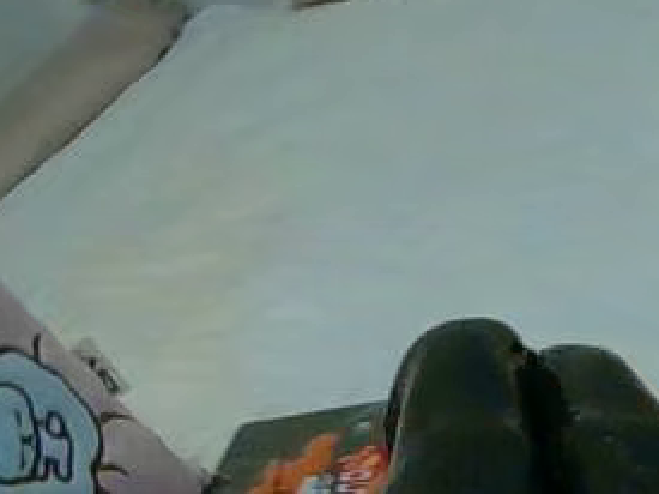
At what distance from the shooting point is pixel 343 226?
595 mm

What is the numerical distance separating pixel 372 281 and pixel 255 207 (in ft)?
0.654

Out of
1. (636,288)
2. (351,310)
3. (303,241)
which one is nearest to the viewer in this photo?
(636,288)

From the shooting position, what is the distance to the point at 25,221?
36.02 inches

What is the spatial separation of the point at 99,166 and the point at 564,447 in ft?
3.057

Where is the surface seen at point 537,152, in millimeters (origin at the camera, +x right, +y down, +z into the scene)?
(121, -54, 559)

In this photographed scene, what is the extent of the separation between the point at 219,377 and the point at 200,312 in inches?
3.46

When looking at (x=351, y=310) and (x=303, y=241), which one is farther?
(x=303, y=241)

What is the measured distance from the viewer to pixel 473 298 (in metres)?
0.448

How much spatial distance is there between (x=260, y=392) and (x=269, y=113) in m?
0.446

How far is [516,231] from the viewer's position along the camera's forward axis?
488 mm

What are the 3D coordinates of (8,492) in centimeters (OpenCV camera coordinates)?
(-10.1, 7.8, 31.5)

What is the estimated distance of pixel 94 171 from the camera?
960 mm

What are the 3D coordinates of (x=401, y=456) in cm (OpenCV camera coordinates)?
(0.6, 1.6, 7.4)

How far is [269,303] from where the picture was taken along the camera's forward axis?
21.55 inches

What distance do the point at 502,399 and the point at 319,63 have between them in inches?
34.39

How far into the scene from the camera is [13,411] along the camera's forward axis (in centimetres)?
33.1

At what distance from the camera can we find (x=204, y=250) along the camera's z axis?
66.2 cm

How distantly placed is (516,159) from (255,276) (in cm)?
16.9

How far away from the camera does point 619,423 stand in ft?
0.239

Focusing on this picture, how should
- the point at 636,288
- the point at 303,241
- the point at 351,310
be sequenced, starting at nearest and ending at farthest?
the point at 636,288 → the point at 351,310 → the point at 303,241

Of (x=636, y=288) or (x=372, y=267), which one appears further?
(x=372, y=267)
